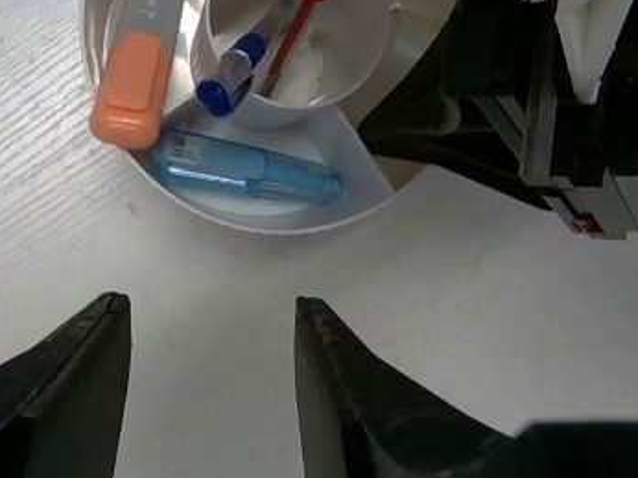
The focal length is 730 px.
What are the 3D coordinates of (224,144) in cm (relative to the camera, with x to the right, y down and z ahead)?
(-3.9, -3.9, 29.6)

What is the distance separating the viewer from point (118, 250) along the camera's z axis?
0.348m

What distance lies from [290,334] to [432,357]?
0.077 meters

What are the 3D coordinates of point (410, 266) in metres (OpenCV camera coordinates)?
(0.046, 0.014, 0.382)

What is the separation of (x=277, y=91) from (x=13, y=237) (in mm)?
149

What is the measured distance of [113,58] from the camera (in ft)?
0.816

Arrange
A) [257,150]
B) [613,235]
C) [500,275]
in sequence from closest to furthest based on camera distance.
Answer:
[613,235]
[257,150]
[500,275]

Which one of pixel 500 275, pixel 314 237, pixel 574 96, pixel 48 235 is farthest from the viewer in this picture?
pixel 500 275

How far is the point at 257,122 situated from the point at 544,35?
0.474 ft

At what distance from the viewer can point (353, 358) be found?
10.7 centimetres

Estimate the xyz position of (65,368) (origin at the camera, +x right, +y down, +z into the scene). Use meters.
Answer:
(-0.035, 0.018, 0.097)

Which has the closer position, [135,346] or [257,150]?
[257,150]

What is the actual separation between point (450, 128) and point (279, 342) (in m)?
0.190

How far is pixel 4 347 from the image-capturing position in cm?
34.0

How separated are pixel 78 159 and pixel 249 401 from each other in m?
0.149

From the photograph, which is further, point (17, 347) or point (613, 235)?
point (17, 347)

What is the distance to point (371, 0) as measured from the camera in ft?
0.834

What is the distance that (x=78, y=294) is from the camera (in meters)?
0.346

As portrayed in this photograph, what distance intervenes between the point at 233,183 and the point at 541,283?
7.40 inches

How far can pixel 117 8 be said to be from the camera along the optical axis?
267 mm

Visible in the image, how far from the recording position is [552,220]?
1.305 ft

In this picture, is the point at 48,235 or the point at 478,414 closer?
the point at 48,235

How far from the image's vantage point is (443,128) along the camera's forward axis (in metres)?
0.219
